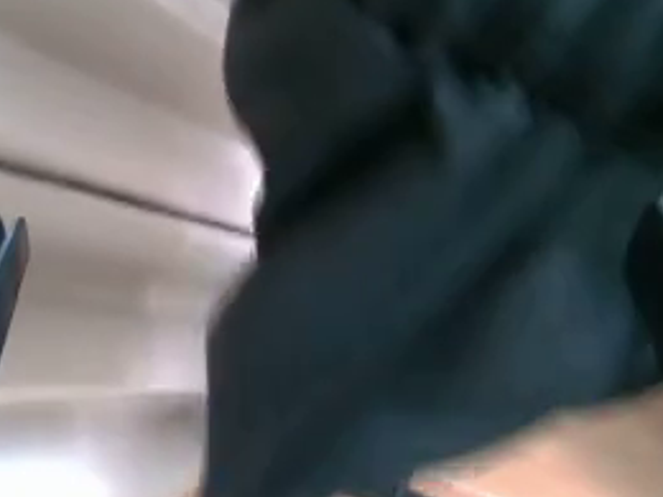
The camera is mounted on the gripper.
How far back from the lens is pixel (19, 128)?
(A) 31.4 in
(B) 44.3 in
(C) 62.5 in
A
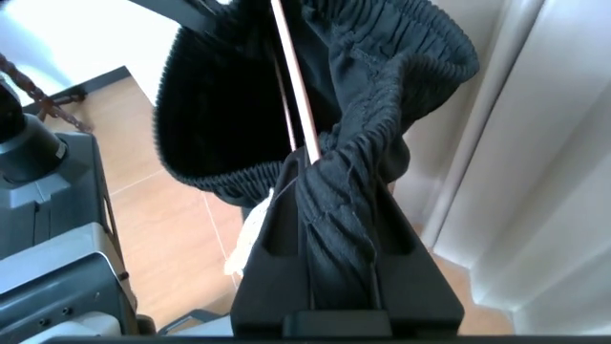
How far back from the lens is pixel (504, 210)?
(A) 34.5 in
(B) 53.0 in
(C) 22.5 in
A
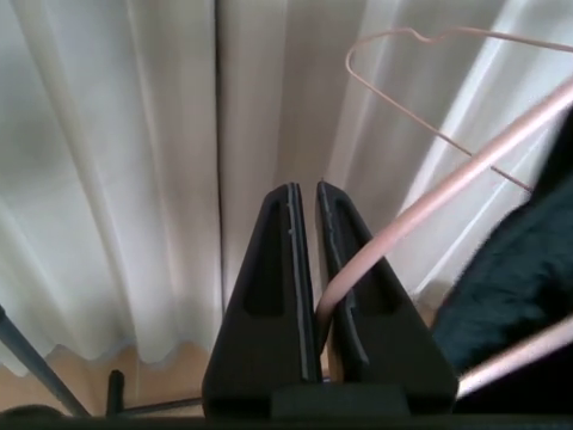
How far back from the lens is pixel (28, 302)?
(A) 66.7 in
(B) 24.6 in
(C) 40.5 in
C
